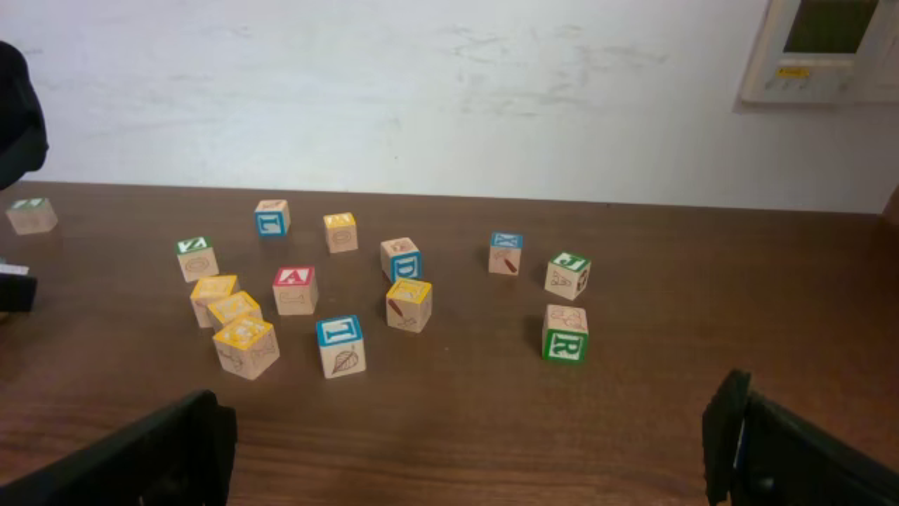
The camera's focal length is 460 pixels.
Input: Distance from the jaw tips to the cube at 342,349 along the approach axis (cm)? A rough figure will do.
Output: 19 cm or so.
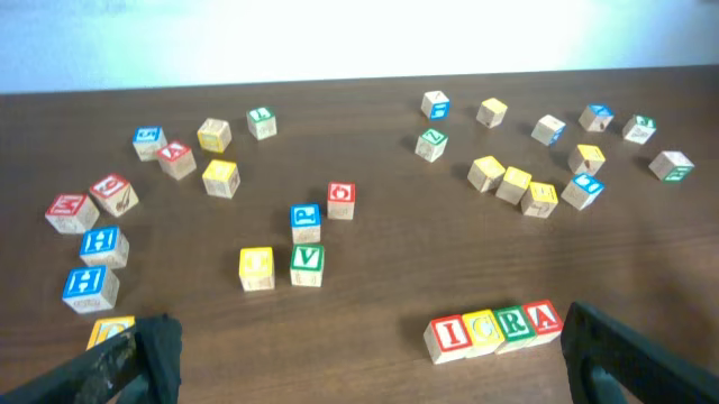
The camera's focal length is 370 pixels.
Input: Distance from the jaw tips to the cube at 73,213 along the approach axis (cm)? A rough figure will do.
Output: 26 cm or so.
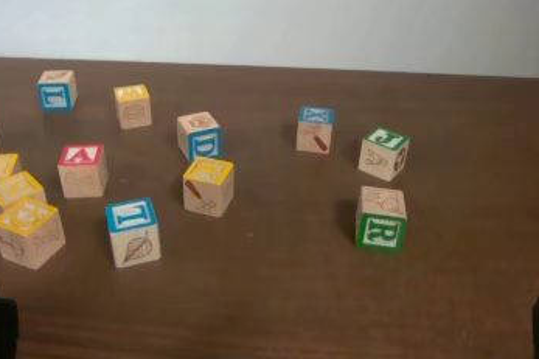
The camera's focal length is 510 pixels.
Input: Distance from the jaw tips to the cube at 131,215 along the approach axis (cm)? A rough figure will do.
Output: 20 cm or so.
